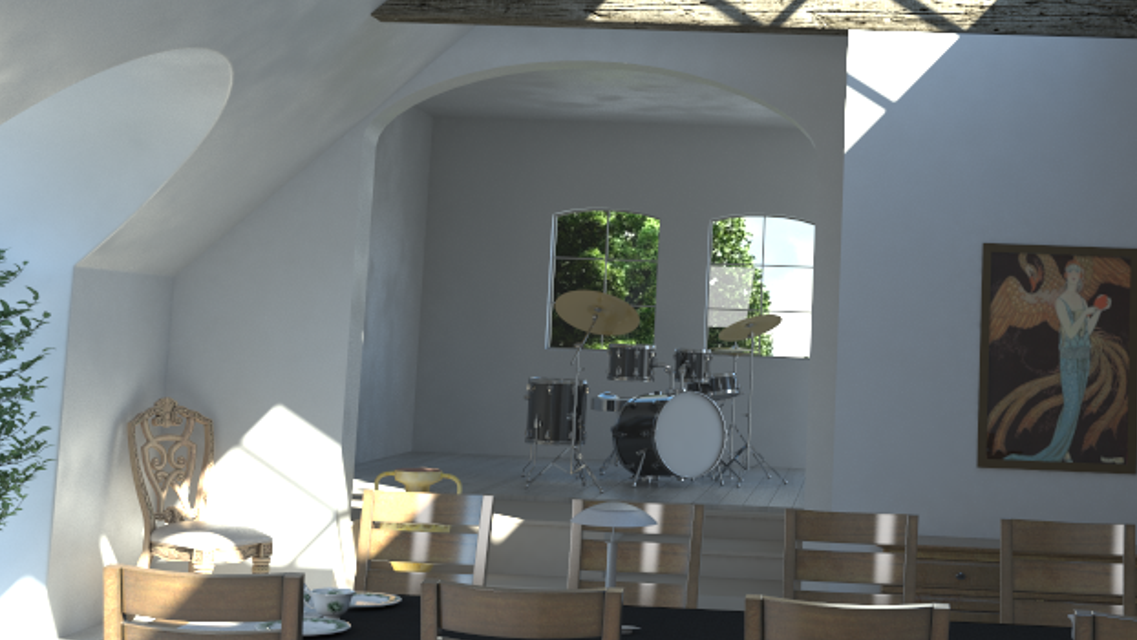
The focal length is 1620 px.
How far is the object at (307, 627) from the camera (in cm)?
442.8
